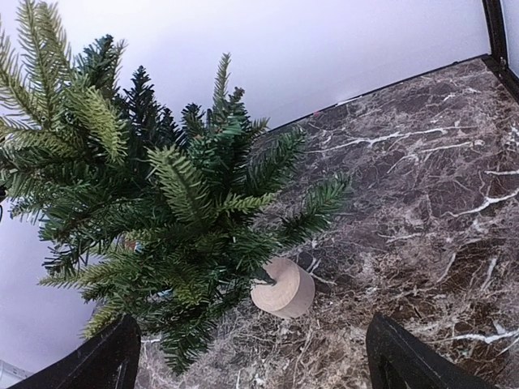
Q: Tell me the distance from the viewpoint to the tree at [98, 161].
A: 17.4cm
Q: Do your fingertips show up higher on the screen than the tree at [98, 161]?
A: no
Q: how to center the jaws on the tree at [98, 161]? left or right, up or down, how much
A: 10.9cm left, then 3.3cm up
